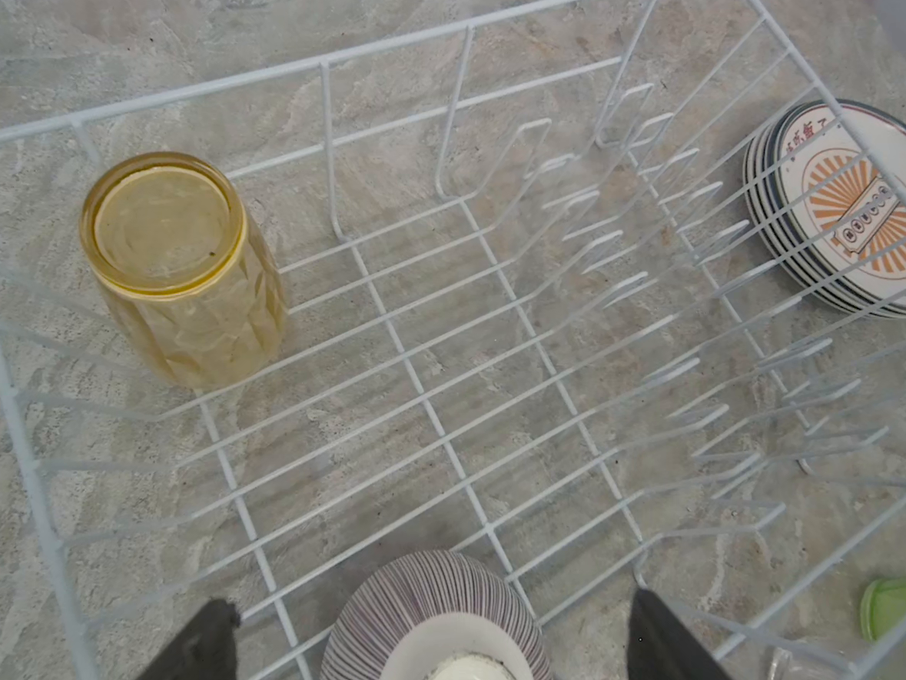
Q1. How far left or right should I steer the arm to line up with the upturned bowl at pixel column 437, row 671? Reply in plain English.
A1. Estimate: 0.8 cm to the right.

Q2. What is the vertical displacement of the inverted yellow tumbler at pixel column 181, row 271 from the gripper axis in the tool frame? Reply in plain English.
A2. 1.4 cm up in the wrist view.

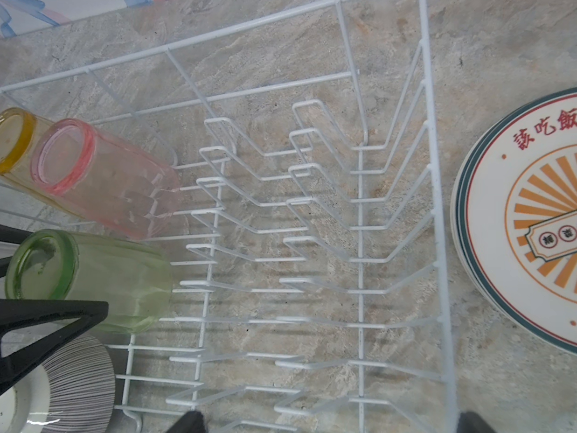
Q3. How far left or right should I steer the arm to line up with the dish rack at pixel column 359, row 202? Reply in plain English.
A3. Estimate: 2.8 cm to the right.

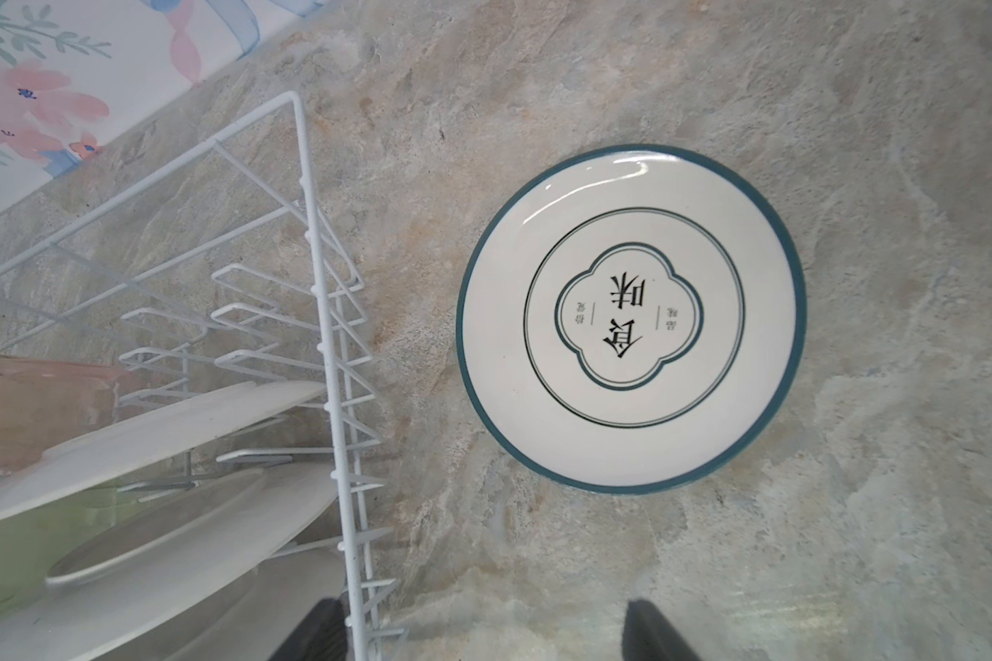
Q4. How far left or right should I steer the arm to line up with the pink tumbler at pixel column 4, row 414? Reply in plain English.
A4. Estimate: 30.1 cm to the left.

